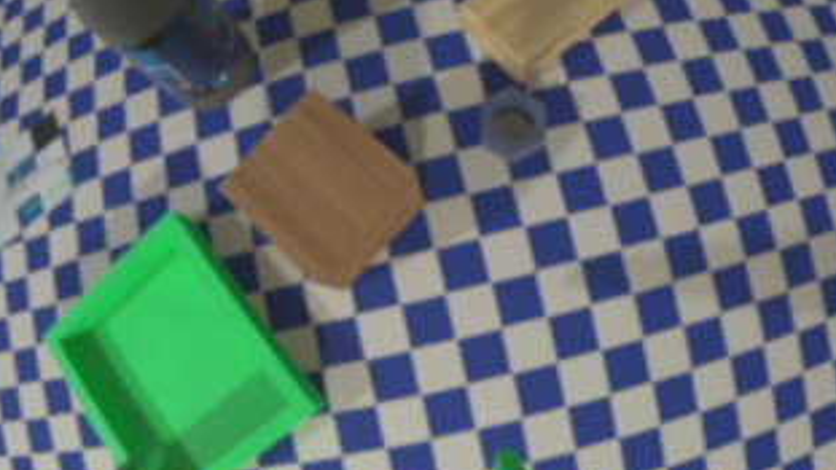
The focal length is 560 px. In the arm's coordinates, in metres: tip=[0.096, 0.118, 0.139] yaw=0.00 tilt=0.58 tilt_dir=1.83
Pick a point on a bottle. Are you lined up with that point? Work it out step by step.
Bottle: at (143, 1)
Spot straight below the gripper: (372, 414)
Error right in the image ≈ -0.065 m
Error up in the image ≈ 0.141 m
Image right, in the arm's axes = (cos(yaw), sin(yaw)) = (cos(0.00), sin(0.00)) = (1.000, 0.000)
Image up, in the arm's axes = (-sin(yaw), cos(yaw)) = (0.000, 1.000)
Move = error right × image right + error up × image up = -0.065 × (1.000, 0.000) + 0.141 × (0.000, 1.000) = (-0.065, 0.141) m
New position = tip + move = (0.096, 0.118) + (-0.065, 0.141) = (0.031, 0.259) m
Distance to move = √((-0.065)² + 0.141²) = 0.155 m
Lined up (within 0.02 m)? 0.155 ≥ 0.02, so no
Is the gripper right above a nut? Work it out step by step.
Nut: at (520, 108)
Spot straight below the gripper: (372, 414)
Error right in the image ≈ 0.062 m
Error up in the image ≈ 0.124 m
Image right, in the arm's axes = (cos(yaw), sin(yaw)) = (cos(0.00), sin(0.00)) = (1.000, 0.000)
Image up, in the arm's axes = (-sin(yaw), cos(yaw)) = (0.000, 1.000)
Move = error right × image right + error up × image up = 0.062 × (1.000, 0.000) + 0.124 × (0.000, 1.000) = (0.062, 0.124) m
New position = tip + move = (0.096, 0.118) + (0.062, 0.124) = (0.158, 0.242) m
Distance to move = √(0.062² + 0.124²) = 0.139 m
Lined up (within 0.02 m)? 0.139 ≥ 0.02, so no
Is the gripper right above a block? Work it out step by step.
Block: at (323, 192)
Spot straight below the gripper: (372, 414)
Error right in the image ≈ -0.009 m
Error up in the image ≈ 0.080 m
Image right, in the arm's axes = (cos(yaw), sin(yaw)) = (cos(0.00), sin(0.00)) = (1.000, 0.000)
Image up, in the arm's axes = (-sin(yaw), cos(yaw)) = (0.000, 1.000)
Move = error right × image right + error up × image up = -0.009 × (1.000, 0.000) + 0.080 × (0.000, 1.000) = (-0.009, 0.080) m
New position = tip + move = (0.096, 0.118) + (-0.009, 0.080) = (0.087, 0.198) m
Distance to move = √((-0.009)² + 0.080²) = 0.081 m
Lined up (within 0.02 m)? 0.081 ≥ 0.02, so no
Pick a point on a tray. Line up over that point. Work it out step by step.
Tray: at (178, 363)
Spot straight below the gripper: (372, 414)
Error right in the image ≈ -0.086 m
Error up in the image ≈ 0.017 m
Image right, in the arm's axes = (cos(yaw), sin(yaw)) = (cos(0.00), sin(0.00)) = (1.000, 0.000)
Image up, in the arm's axes = (-sin(yaw), cos(yaw)) = (0.000, 1.000)
Move = error right × image right + error up × image up = -0.086 × (1.000, 0.000) + 0.017 × (0.000, 1.000) = (-0.086, 0.017) m
New position = tip + move = (0.096, 0.118) + (-0.086, 0.017) = (0.010, 0.135) m
Distance to move = √((-0.086)² + 0.017²) = 0.088 m
Already lined up (within 0.02 m)? 0.088 ≥ 0.02, so no
